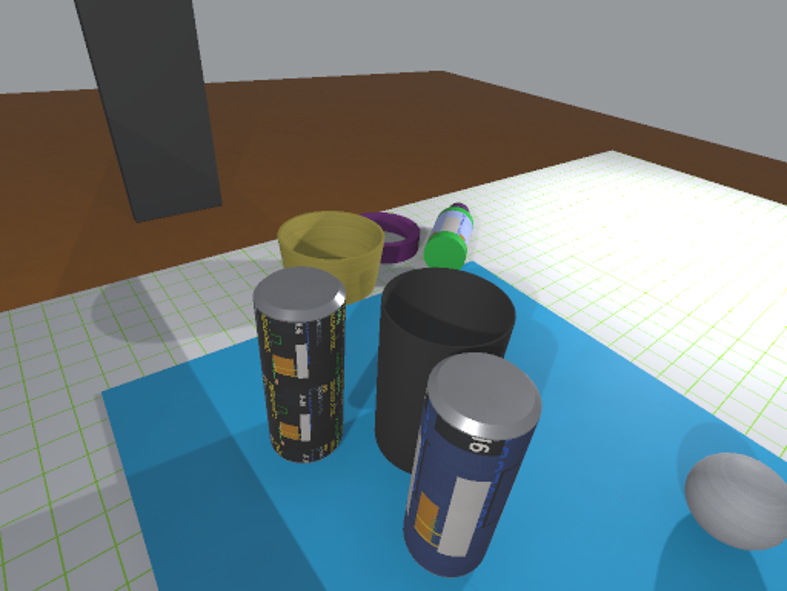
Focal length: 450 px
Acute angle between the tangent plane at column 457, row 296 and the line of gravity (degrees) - 1°
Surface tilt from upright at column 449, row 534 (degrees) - 0°
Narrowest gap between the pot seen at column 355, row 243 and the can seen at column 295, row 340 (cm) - 12.9 centimetres
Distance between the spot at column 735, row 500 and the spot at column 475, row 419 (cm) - 19.8 centimetres
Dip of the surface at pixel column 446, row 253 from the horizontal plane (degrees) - 90°
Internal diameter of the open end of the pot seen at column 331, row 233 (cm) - 10.6 centimetres
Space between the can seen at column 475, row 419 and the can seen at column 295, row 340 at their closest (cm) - 6.6 centimetres
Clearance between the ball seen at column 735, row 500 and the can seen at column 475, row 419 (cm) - 13.2 centimetres
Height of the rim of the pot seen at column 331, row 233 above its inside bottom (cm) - 5.6 centimetres
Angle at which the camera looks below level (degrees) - 35°
